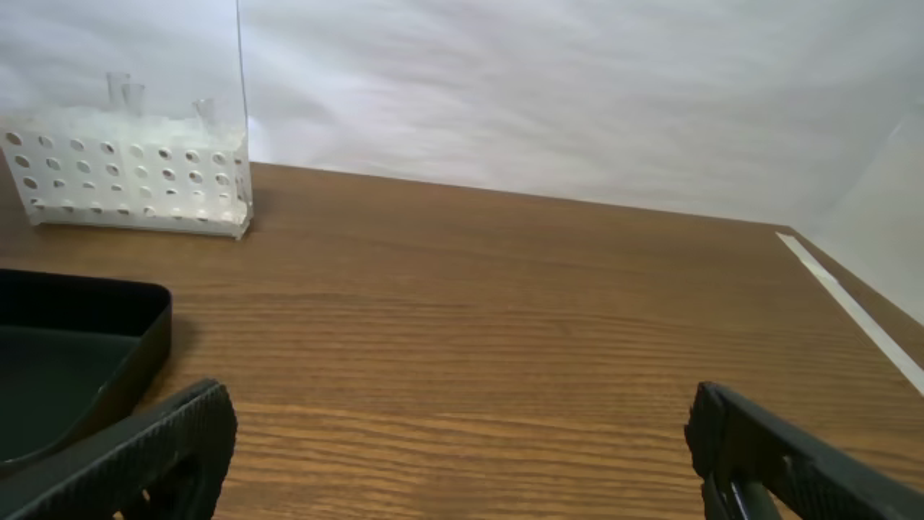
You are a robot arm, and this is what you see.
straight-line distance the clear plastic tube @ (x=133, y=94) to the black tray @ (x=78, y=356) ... 0.378 metres.
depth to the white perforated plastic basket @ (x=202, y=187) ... 0.425 metres.
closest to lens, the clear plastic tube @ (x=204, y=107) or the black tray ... The black tray.
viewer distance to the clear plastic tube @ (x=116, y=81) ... 0.538 metres.
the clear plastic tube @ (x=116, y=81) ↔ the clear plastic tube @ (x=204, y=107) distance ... 0.096 metres.
